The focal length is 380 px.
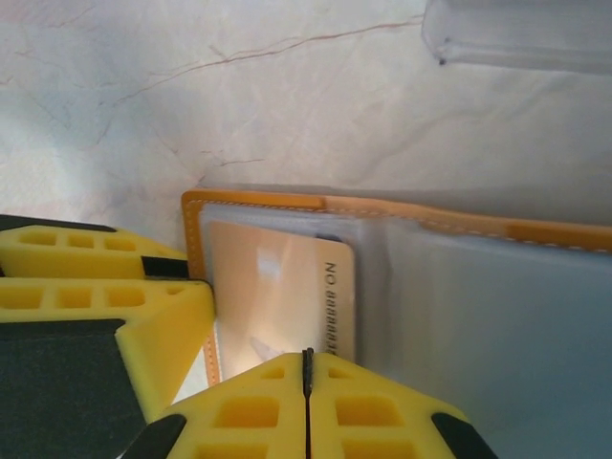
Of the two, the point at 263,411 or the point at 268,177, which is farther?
the point at 268,177

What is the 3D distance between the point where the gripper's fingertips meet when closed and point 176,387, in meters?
0.04

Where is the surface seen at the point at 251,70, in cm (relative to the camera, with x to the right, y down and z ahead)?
(-1.3, -4.2, 9.9)

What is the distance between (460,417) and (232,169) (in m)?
0.09

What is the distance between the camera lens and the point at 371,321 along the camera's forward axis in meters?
0.09

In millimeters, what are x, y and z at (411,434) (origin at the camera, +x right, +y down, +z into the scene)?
(17, 31, 57)

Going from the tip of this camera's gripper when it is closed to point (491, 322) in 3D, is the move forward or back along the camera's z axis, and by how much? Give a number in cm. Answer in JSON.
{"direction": "back", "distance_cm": 1.9}

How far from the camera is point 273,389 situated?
7.1 centimetres

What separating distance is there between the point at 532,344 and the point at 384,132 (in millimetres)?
51

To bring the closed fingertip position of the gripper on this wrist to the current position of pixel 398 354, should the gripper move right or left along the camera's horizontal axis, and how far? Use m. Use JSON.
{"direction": "right", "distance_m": 0.022}

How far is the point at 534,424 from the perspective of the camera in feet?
0.24

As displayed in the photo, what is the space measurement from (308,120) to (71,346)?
0.08 meters

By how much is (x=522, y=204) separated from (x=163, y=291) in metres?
0.09

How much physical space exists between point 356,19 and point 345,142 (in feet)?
0.08

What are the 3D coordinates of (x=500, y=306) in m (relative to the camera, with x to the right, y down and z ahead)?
(0.039, 0.015, 0.072)

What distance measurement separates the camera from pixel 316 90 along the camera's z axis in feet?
0.29

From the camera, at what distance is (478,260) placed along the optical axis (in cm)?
7.3

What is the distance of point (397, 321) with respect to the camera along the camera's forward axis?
87mm

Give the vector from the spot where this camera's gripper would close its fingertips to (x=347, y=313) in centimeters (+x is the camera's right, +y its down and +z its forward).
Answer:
(1.0, -1.5, 0.0)

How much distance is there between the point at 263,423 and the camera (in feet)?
0.24

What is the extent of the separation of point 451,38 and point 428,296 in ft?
0.17

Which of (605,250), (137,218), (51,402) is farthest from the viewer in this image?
(137,218)

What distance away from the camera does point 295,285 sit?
0.334ft

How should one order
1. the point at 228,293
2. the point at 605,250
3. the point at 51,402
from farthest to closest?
the point at 228,293 → the point at 51,402 → the point at 605,250

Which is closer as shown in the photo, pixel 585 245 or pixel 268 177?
pixel 585 245

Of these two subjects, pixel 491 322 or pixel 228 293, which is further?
pixel 228 293

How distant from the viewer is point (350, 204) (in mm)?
91
